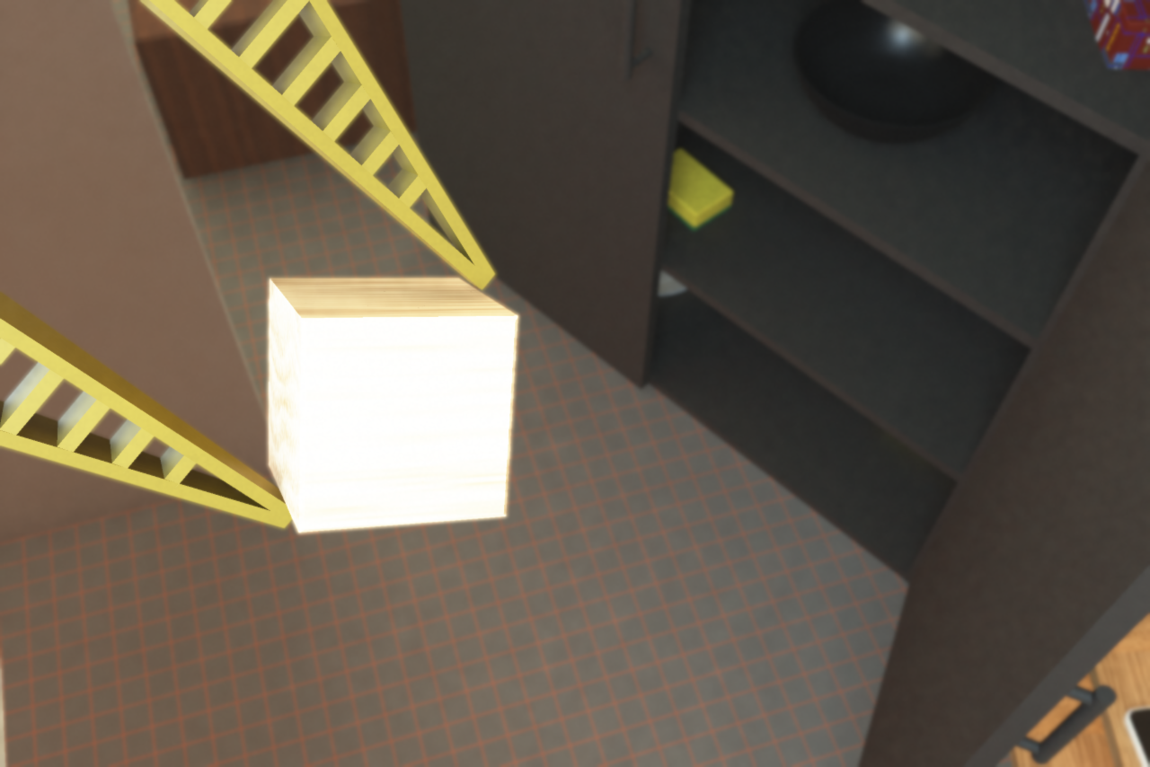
[request] Work out how far the block near [389, 401] is from the camera's viewpoint. Tell me briefly.
[reply] The block near [389, 401] is at a depth of 7.6 in.
[request] How much distance separates the camera from pixel [439, 415]? Tell me briefly.
[reply] The camera sees pixel [439, 415] at a depth of 7.8 in.
[request] Could you check if pixel [624, 700] is closer to the camera than 21 in? Answer yes or no.
[reply] no
[request] How far into the scene is pixel [293, 70], counting from the camera? Tell me briefly.
[reply] Measured from the camera, pixel [293, 70] is 7.5 in away.
